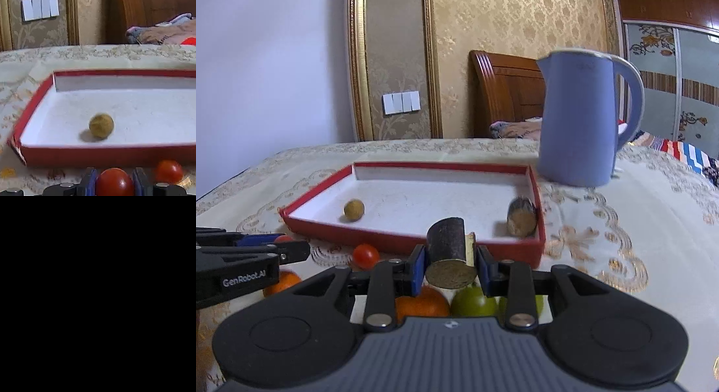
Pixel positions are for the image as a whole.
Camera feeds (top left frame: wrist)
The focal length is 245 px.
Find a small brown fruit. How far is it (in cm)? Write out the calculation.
Location: (101, 125)
Opposite edges: (88, 126), (114, 126)
Size in pixels = 114 - 88 = 26 px
Real size ≈ 2.9 cm
Distance from the camera = focal length * real size / size in pixels = 245 * 2.9 / 26 = 27.3 cm
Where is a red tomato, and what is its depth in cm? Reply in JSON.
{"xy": [115, 188], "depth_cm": 13.0}
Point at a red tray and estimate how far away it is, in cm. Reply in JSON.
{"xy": [136, 151], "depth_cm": 22.7}
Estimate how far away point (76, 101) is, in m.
0.37
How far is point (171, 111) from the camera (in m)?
0.34
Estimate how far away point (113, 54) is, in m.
0.60
